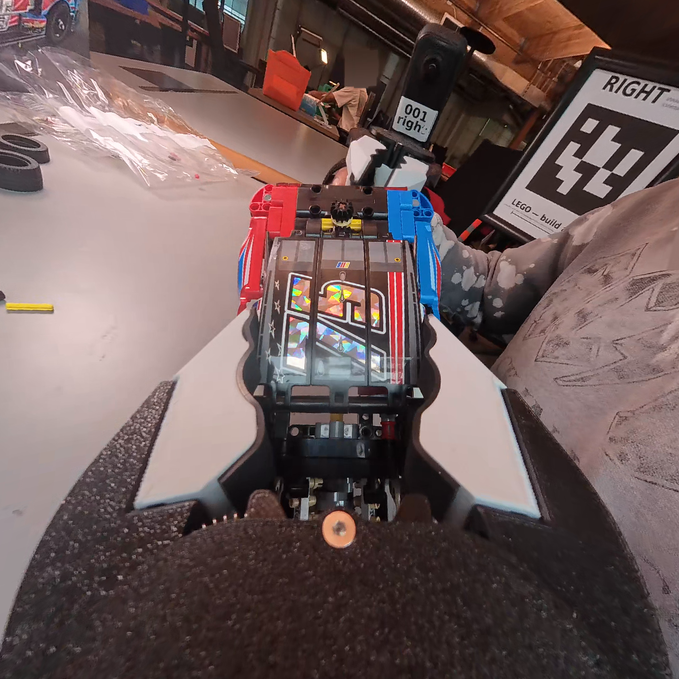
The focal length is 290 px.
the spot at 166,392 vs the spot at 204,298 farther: the spot at 204,298
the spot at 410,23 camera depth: 483.2 cm
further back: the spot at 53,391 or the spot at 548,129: the spot at 548,129
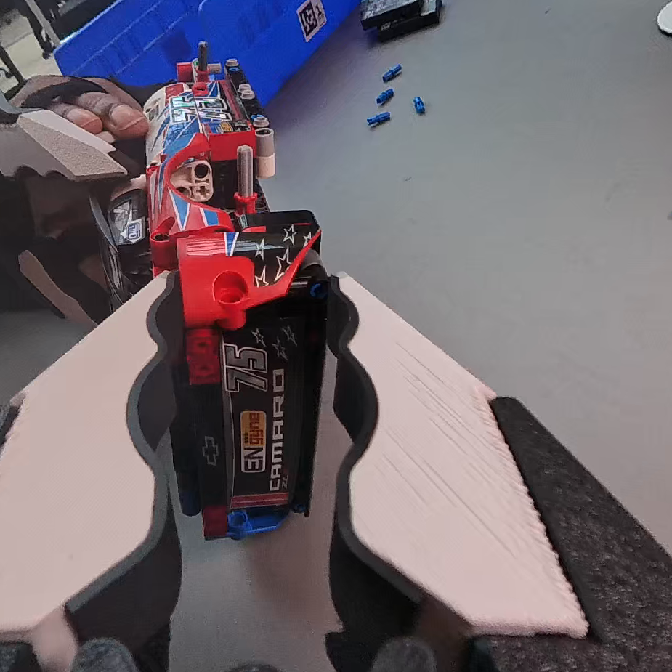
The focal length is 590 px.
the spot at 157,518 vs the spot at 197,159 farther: the spot at 197,159
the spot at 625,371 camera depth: 22.8 cm
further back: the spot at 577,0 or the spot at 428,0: the spot at 428,0
